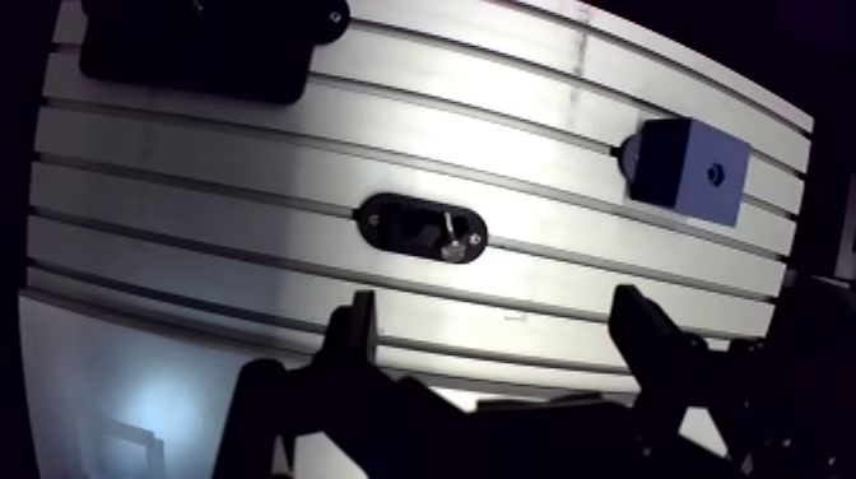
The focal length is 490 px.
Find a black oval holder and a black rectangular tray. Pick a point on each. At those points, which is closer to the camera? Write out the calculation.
Black oval holder: at (400, 224), depth ~ 37.3 cm
Black rectangular tray: at (191, 50), depth ~ 33.7 cm
Compare the depths: 33.7 < 37.3
Closer: black rectangular tray
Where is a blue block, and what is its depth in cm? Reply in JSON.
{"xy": [669, 177], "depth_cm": 34.9}
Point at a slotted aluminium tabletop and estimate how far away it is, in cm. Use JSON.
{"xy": [191, 191], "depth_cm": 36.7}
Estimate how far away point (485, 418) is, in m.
0.098
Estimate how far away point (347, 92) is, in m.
0.367
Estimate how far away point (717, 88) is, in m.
0.405
